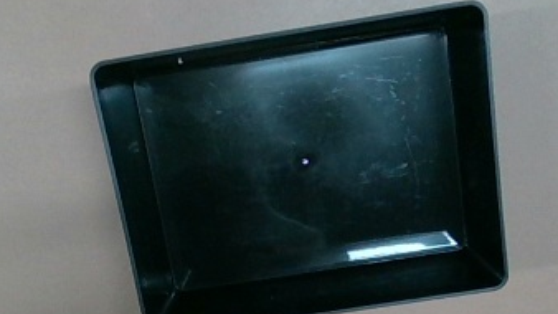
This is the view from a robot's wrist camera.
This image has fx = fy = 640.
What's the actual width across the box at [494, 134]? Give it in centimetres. 33.2
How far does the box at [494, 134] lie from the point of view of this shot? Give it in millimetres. 547
